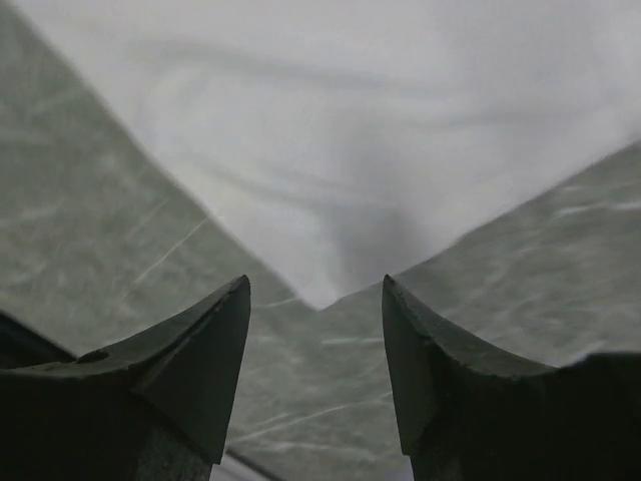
Which direction, left or right, aligns the end effector with the white cloth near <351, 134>?
Right.
From where this photo was taken, how far away is the white cloth? No need to be exact.
About 209 mm.
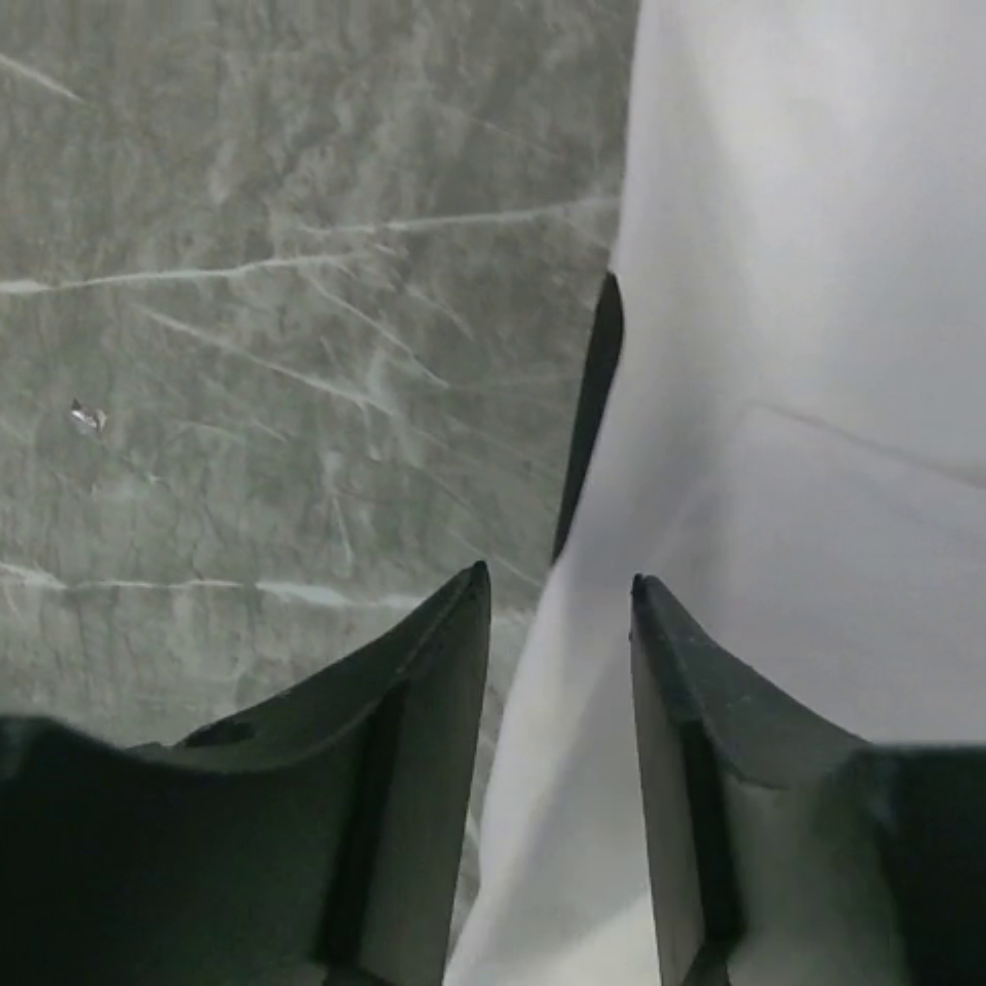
Which direction, left or right, aligns the end effector with the white cloth near <925, 442>?
Right.
From where this photo was taken, how far away is the white cloth near <925, 442>? No need to be exact.
About 185 mm.
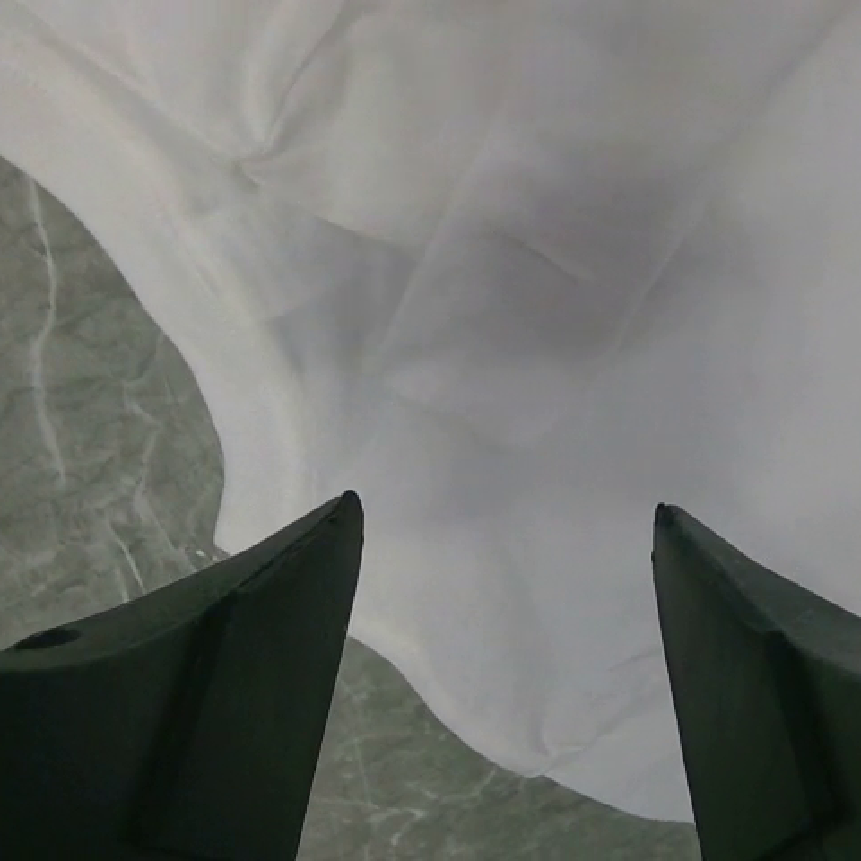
From where this photo was taken, how far away is the white cloth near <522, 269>? No need to be exact.
About 199 mm.
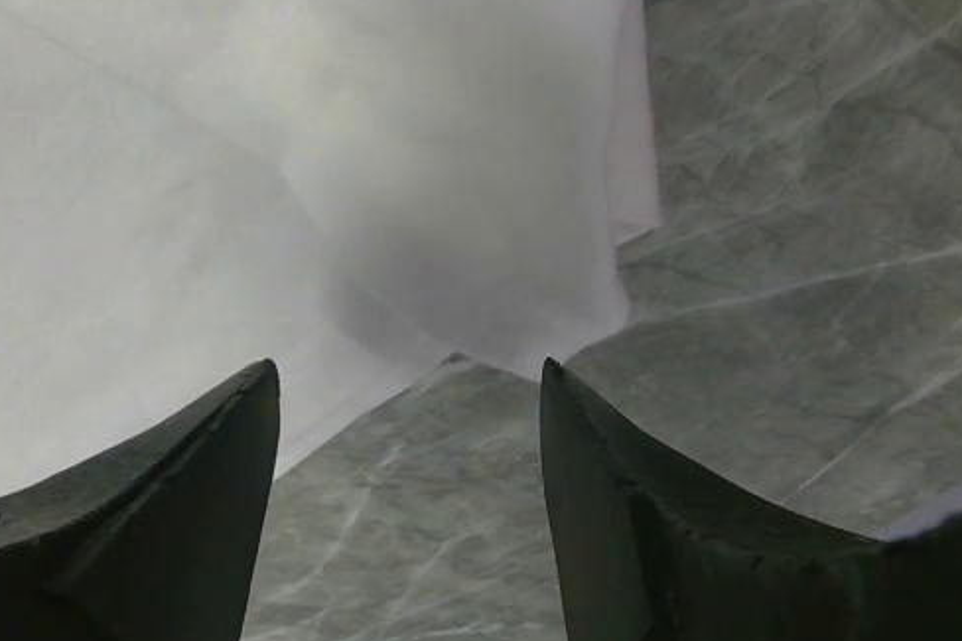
From where this photo was taken, how far away is the white cloth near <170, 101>? No need to be exact.
About 140 mm.
